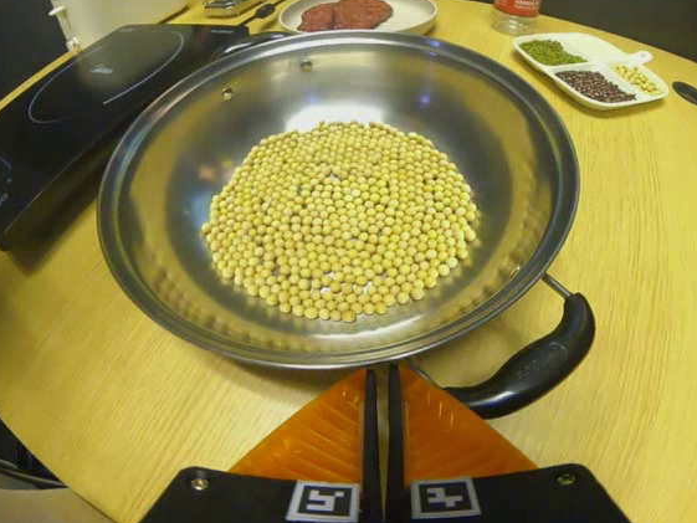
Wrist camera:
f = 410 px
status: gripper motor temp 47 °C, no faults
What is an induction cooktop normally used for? Heating cookware to cook food.
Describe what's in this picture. A steel pan of round, pale yellow beans sits on a light wood-grain table, with a black cooktop, a plate and a divided dish of beans around it and an orange-fingered gripper in front.
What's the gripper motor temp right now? The gripper motor is at 47 °C.
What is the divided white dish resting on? The divided white dish is on the wooden table.
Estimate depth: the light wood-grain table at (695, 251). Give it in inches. ~8.3 inches
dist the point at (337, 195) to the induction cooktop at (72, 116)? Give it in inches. ~10.6 inches
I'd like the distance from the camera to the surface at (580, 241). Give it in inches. ~9.1 inches
